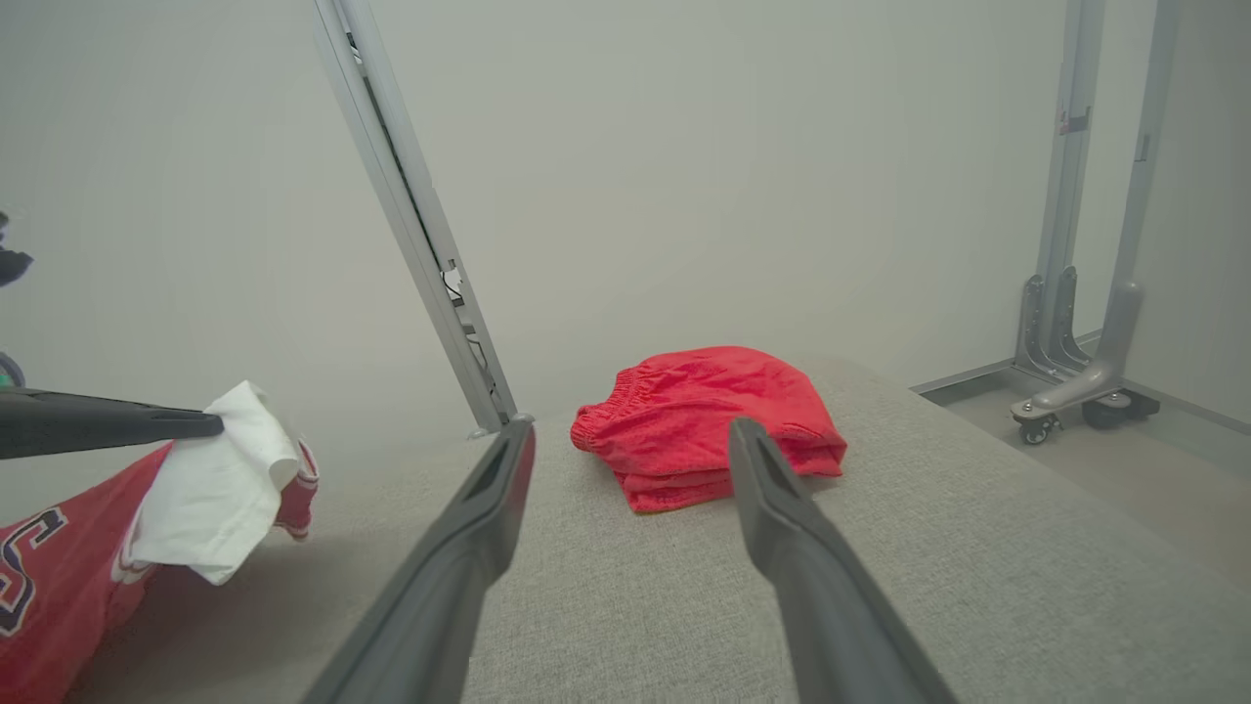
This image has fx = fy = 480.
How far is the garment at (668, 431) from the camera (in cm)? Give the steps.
Actual span ~ 15.8 cm
Endpoints: (581, 449), (820, 400)
Span in pixels = sqrt((820 - 581)**2 + (449 - 400)**2) = 244 px
Depth = focal length * actual span / span in pixels = 480 * 15.8 / 244 = 31.1 cm
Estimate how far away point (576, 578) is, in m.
0.27
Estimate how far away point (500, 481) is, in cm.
8.7
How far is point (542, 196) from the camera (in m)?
0.68
